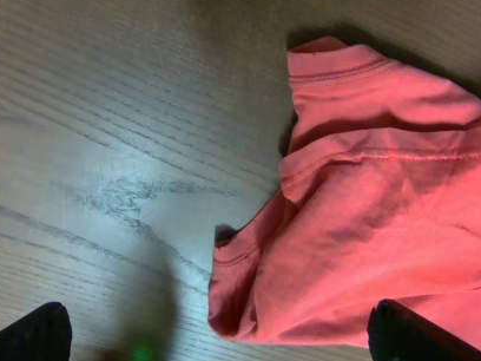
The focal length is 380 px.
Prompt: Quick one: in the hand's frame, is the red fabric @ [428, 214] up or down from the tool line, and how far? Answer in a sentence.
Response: The TCP, moving up or down in the gripper frame to center on the red fabric @ [428, 214], needs to go 5.3 centimeters down.

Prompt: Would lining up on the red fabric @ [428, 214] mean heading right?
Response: Yep

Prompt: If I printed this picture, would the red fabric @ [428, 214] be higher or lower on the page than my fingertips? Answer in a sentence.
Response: In the picture, the red fabric @ [428, 214] appears higher than the fingertips.

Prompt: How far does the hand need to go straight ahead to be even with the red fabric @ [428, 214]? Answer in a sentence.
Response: Along the gripper's pointing direction, the red fabric @ [428, 214] lies ahead of the fingertips by 14.4 centimeters.

